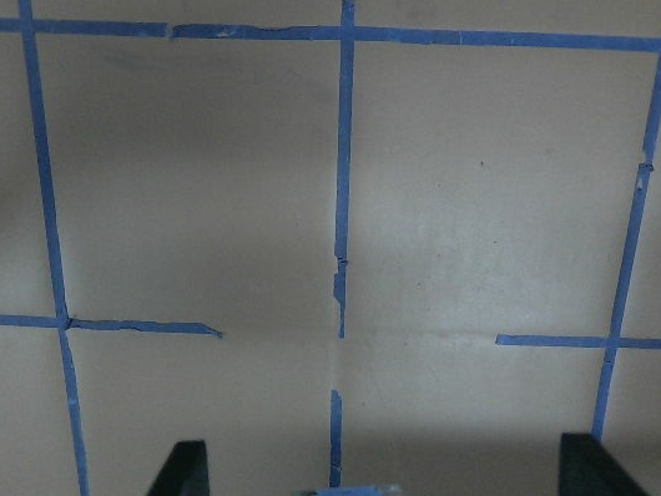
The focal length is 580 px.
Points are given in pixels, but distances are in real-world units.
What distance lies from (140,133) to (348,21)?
18.3 centimetres

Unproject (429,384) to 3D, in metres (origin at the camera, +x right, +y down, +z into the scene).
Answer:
(0.089, 0.122, 0.516)

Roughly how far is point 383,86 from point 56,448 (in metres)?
0.443

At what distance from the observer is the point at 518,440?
0.532 m

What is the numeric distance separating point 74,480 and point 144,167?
31.6 cm

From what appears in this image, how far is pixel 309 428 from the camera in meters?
0.533

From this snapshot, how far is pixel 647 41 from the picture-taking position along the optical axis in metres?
0.423

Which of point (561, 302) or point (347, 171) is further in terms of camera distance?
point (561, 302)

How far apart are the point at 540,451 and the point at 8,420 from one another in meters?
0.493

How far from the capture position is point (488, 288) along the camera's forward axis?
486mm

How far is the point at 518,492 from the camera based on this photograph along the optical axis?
1.803 ft

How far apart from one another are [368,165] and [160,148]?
165 millimetres

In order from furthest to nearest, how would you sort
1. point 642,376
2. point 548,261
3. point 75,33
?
1. point 642,376
2. point 548,261
3. point 75,33

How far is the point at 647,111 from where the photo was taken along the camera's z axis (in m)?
0.438

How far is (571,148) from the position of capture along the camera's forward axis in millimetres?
449

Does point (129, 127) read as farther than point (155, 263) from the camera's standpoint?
No

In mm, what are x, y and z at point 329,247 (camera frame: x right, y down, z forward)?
(-1, -1, 478)

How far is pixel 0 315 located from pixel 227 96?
0.278 meters

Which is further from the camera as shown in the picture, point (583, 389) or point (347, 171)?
point (583, 389)

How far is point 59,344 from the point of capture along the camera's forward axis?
51.2cm

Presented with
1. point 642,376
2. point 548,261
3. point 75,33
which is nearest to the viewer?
point 75,33

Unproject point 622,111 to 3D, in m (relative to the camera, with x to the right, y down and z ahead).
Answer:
(0.226, -0.106, 0.439)

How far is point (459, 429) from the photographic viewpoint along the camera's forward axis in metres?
0.529
